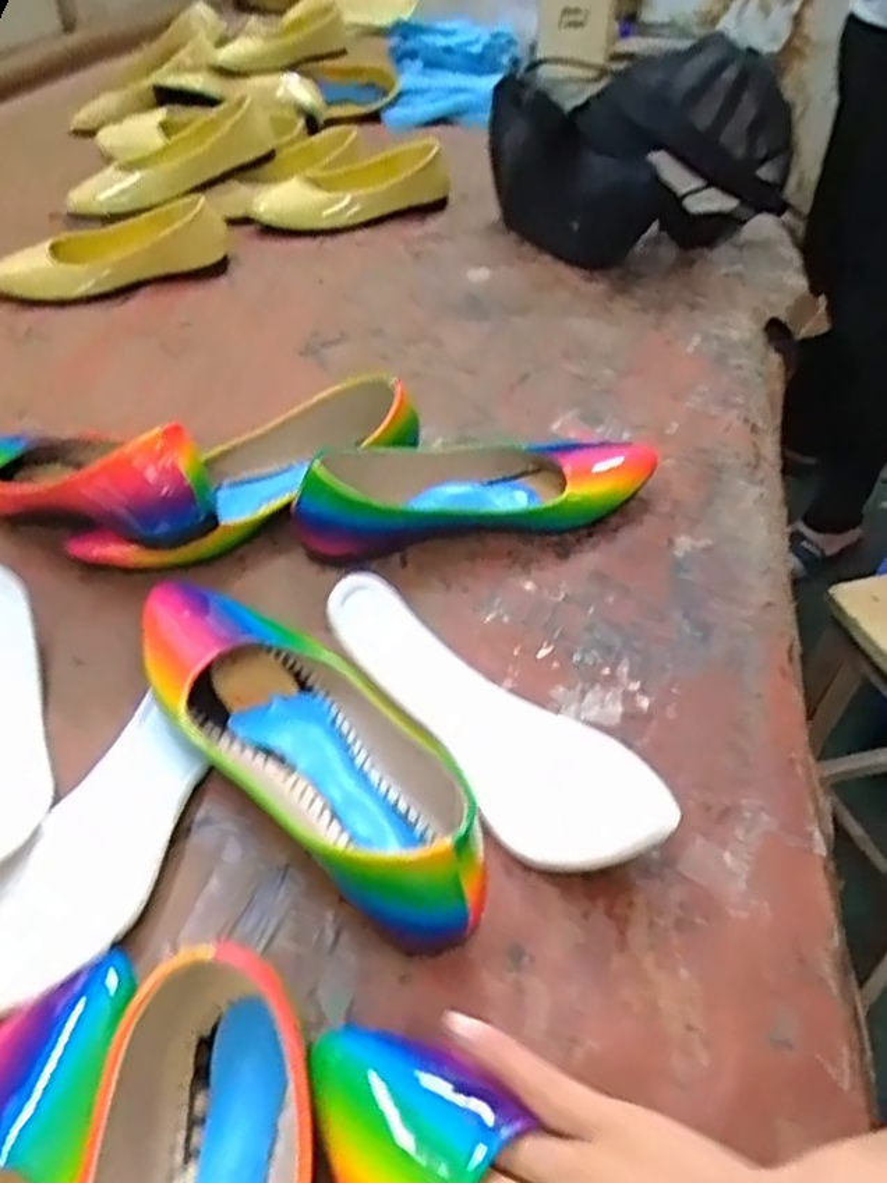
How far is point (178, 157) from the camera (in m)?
0.971
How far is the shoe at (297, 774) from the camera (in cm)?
42.6
